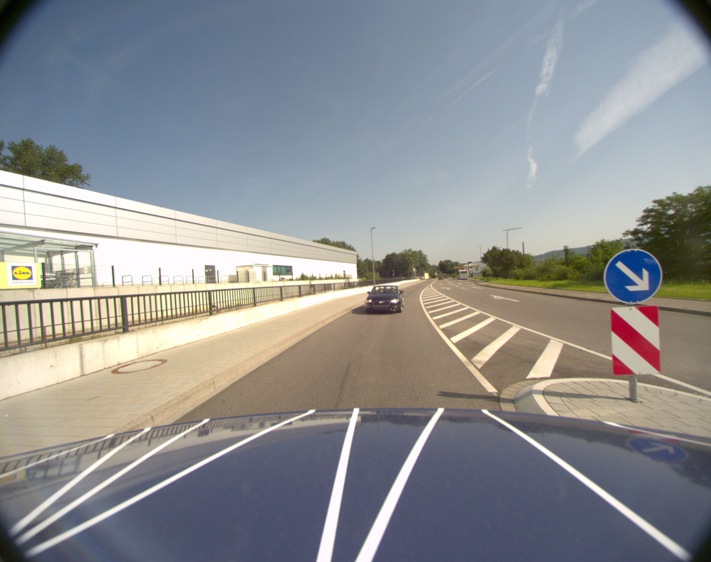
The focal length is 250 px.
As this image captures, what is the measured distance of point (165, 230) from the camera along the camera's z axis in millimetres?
21508

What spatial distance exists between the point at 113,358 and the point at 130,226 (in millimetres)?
20144

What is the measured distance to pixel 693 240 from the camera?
55.7 feet

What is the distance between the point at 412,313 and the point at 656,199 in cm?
2295

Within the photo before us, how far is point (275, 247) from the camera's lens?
3457 centimetres

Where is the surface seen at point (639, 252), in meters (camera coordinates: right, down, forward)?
(26.73, -2.93, 23.58)

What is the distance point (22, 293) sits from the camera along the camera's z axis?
1149cm

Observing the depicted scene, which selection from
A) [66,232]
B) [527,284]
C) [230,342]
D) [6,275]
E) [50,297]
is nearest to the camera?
[230,342]

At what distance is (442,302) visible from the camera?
52.8ft

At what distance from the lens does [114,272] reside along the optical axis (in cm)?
1833

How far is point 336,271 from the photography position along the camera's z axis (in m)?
52.3

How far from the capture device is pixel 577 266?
102 ft

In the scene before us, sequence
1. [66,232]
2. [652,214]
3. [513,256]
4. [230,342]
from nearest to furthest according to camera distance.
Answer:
1. [230,342]
2. [66,232]
3. [652,214]
4. [513,256]

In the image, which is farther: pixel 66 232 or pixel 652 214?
pixel 652 214

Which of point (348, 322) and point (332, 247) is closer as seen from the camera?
point (348, 322)

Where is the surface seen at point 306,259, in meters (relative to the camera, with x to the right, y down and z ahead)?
(-8.54, -4.07, 41.99)

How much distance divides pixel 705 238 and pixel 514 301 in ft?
51.1

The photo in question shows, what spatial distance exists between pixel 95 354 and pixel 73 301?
10.4m

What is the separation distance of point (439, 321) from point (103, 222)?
23.4m

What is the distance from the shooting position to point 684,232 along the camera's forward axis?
17.6 m

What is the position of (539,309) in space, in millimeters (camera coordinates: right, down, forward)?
(8473, 1200, 11554)

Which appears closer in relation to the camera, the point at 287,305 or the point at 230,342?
the point at 230,342

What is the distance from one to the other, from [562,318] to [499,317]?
2104 millimetres
